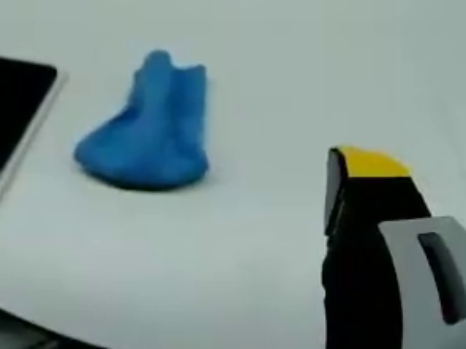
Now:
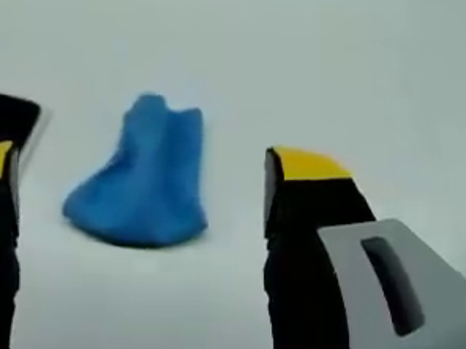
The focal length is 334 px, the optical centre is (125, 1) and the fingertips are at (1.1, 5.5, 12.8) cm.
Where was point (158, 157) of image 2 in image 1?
[164, 108]
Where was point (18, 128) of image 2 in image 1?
[36, 89]
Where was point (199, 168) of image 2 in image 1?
[204, 117]
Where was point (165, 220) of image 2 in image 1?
[169, 164]
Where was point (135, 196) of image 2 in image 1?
[142, 143]
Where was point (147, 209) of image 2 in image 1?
[153, 155]
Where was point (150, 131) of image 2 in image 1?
[158, 85]
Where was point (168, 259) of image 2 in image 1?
[172, 200]
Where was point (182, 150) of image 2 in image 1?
[187, 102]
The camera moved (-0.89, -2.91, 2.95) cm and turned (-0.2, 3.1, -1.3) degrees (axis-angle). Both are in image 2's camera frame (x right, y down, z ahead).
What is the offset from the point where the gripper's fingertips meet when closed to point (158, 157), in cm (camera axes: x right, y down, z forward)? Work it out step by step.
Same point in image 1: (164, 108)
Lens distortion: too large to triangulate
Estimated depth ≈ 19.9 cm
Right of the camera ≈ 2.1 cm
Down from the camera ≈ 10.1 cm
Offset = (right, down, depth) − fingertips = (2.1, 10.1, 19.9) − (1.1, 5.5, 12.8) = (1.0, 4.6, 7.1) cm
Between the fingers? no
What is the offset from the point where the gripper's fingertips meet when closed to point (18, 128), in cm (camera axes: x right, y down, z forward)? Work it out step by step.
Same point in image 1: (36, 89)
Lens distortion: too large to triangulate
Estimated depth ≈ 24.8 cm
Right of the camera ≈ -8.7 cm
Down from the camera ≈ 10.3 cm
Offset = (right, down, depth) − fingertips = (-8.7, 10.3, 24.8) − (1.1, 5.5, 12.8) = (-9.8, 4.8, 12.0) cm
Between the fingers? no
